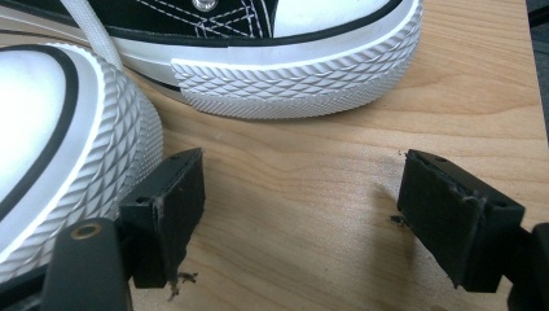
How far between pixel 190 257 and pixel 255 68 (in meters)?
0.07

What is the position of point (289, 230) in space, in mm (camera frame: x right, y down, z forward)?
(6, 28, 104)

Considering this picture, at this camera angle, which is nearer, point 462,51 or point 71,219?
point 71,219

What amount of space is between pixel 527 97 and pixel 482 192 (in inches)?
4.02

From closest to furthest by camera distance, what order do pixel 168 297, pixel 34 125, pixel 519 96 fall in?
pixel 34 125 < pixel 168 297 < pixel 519 96

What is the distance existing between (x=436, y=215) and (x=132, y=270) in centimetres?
7.6

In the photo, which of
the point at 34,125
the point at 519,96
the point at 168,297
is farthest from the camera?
the point at 519,96

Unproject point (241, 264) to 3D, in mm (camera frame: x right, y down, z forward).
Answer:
(-12, 39, 99)

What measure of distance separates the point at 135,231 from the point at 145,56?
0.236 feet

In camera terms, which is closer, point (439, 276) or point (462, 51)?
point (439, 276)

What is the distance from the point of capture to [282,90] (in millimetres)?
100

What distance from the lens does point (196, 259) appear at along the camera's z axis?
0.10 meters

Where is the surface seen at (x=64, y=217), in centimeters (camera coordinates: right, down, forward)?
(-5.4, 1.6, 7.2)

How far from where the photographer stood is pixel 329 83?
0.10m

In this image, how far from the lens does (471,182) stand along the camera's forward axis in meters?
0.07

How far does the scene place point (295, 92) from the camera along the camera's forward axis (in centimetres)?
10.1

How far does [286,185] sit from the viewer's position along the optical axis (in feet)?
0.37

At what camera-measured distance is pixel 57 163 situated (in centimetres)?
7.1

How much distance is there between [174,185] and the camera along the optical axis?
69 mm

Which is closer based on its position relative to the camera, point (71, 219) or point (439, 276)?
point (71, 219)

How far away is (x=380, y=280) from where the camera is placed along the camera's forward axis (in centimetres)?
9.6

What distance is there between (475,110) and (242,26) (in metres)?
0.11

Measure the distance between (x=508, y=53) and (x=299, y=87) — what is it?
122 mm
